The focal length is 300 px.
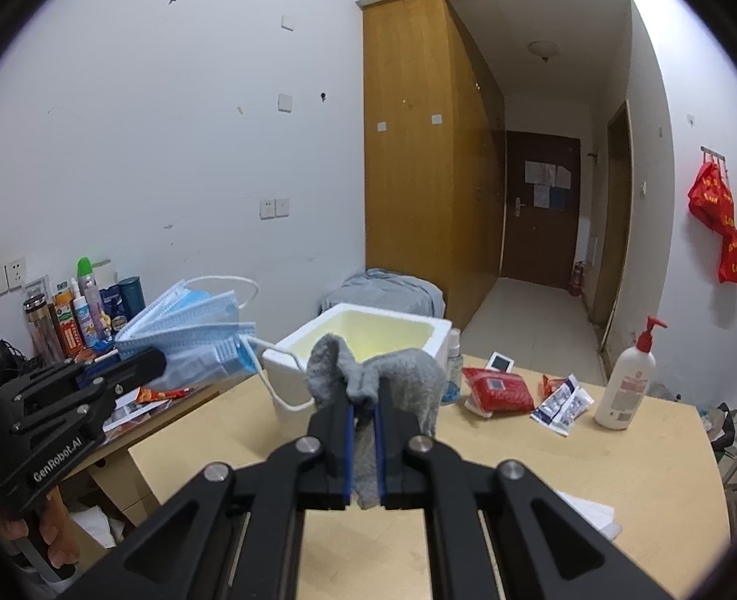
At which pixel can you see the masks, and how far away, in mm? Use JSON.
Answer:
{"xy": [190, 332], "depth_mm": 157}

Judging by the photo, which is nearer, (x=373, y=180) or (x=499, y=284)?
(x=373, y=180)

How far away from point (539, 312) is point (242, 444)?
3064 mm

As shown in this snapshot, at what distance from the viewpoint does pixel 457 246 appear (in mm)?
1803

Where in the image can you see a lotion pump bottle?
[626, 381]

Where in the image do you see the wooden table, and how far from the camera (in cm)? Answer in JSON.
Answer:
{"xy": [532, 450], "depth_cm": 34.8}

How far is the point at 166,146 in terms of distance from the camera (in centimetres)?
78.2

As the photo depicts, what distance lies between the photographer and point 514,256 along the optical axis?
147.25 inches

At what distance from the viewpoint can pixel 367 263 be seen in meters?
2.024

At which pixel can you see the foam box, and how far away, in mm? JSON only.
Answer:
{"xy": [361, 328], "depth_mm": 438}

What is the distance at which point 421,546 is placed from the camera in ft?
0.765

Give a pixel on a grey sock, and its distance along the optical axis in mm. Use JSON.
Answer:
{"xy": [386, 372], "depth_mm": 121}

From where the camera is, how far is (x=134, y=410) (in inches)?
15.79

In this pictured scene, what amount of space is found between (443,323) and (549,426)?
10.12 inches

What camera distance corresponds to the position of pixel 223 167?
1011mm

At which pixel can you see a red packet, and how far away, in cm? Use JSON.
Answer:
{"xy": [496, 389], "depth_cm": 41.2}

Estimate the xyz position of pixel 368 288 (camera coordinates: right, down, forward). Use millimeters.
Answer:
(2, -67, 1764)

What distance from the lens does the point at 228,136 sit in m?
0.990

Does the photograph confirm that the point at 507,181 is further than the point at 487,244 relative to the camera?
Yes

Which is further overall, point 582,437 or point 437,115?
point 437,115

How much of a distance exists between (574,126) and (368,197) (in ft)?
10.620

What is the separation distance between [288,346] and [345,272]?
1.529m

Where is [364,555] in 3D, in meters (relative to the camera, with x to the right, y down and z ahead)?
(-0.002, 0.263, 0.226)
